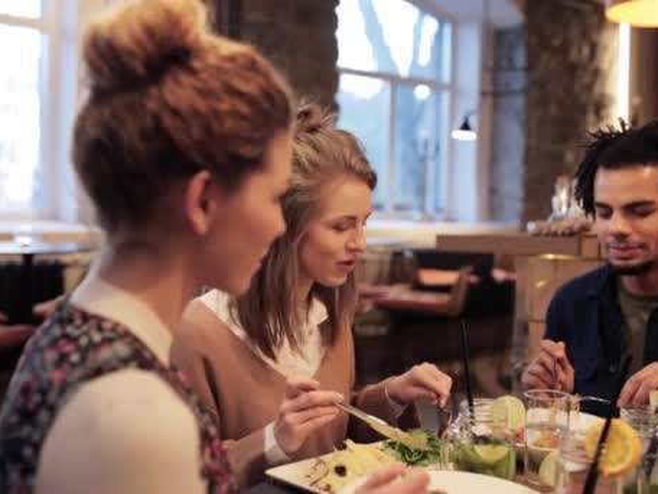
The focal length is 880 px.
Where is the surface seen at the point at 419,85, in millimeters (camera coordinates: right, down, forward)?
(802, -1431, 7848)

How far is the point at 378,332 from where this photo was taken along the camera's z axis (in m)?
6.47

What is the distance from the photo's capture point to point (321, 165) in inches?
72.5

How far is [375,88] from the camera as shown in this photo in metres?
7.41

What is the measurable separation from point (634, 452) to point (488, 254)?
565cm

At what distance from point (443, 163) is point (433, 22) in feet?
4.24

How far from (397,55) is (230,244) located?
273 inches

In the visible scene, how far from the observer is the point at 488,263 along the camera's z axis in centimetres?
683

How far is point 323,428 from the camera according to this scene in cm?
182

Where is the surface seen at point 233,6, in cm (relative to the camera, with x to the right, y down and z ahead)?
(-61, -153, 560)

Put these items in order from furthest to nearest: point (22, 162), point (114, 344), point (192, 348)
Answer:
point (22, 162) > point (192, 348) > point (114, 344)

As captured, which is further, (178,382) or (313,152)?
(313,152)

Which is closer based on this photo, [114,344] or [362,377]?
[114,344]

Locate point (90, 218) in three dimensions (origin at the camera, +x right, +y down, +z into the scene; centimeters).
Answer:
(-25, -3, 93)

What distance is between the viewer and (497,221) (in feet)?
27.0

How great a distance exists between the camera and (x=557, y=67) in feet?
27.3

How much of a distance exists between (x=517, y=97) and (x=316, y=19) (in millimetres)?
2581

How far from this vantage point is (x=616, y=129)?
2.37m

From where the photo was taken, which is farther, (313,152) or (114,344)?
(313,152)

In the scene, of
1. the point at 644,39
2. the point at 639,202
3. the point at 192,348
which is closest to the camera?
the point at 192,348

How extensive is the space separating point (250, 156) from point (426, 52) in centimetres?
732

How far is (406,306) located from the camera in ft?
19.5

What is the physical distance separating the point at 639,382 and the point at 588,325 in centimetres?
63
